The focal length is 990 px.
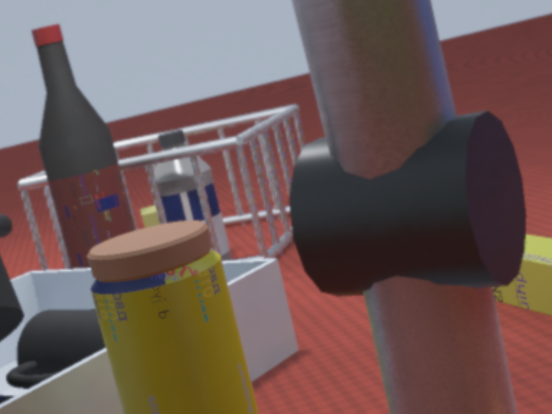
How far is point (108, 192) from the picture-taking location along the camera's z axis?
3.281ft

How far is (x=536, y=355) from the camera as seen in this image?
2.161 feet

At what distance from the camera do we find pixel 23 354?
2.473 ft

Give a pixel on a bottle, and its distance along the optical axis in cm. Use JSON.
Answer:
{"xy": [78, 157], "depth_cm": 98.4}

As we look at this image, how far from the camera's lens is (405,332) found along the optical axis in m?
0.34

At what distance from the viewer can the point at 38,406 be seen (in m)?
0.57

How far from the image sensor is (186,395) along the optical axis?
0.52m

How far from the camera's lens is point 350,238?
330mm

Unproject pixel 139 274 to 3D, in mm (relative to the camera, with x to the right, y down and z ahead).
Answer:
(-71, 35, 510)

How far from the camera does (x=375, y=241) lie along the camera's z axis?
32.6 cm

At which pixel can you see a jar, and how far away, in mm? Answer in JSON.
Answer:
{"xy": [179, 368], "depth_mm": 516}
